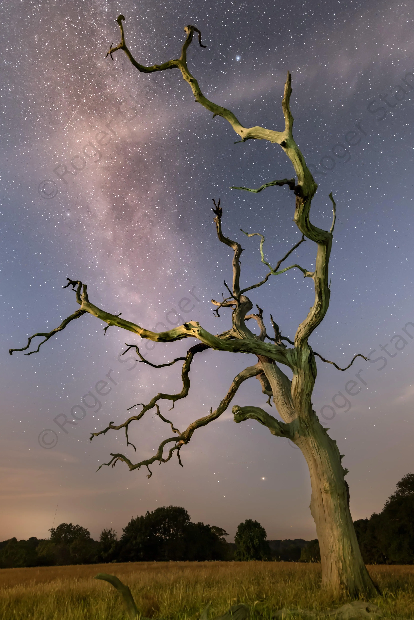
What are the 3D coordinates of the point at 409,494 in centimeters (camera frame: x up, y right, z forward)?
(-1783, 1950, 3578)

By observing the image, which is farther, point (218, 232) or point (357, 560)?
point (218, 232)

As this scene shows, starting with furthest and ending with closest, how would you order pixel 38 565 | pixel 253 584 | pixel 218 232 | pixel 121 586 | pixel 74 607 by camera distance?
1. pixel 38 565
2. pixel 218 232
3. pixel 253 584
4. pixel 74 607
5. pixel 121 586

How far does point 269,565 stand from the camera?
1639 centimetres

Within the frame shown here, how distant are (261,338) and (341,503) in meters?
5.70

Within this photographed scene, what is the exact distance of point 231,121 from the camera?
30.8ft

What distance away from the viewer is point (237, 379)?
12.1 m

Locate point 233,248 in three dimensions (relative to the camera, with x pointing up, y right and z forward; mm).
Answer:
(2322, 1007, 14047)

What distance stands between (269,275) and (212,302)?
11.5ft

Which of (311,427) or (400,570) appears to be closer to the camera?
(311,427)

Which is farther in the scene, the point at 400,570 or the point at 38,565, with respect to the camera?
the point at 38,565

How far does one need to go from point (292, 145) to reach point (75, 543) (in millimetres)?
59476

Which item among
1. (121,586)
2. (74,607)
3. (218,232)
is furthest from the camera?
(218,232)

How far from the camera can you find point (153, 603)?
812 cm

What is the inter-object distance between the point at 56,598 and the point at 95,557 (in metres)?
39.2

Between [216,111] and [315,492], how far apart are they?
33.8ft

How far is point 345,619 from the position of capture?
679cm

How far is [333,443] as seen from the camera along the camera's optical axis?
10.4 meters

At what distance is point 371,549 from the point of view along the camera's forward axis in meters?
39.7

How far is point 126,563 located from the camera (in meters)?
25.0

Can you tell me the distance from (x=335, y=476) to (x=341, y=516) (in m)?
0.93

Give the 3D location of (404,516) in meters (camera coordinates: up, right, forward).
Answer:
(-19.02, 18.19, 34.16)

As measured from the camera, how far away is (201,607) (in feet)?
24.8
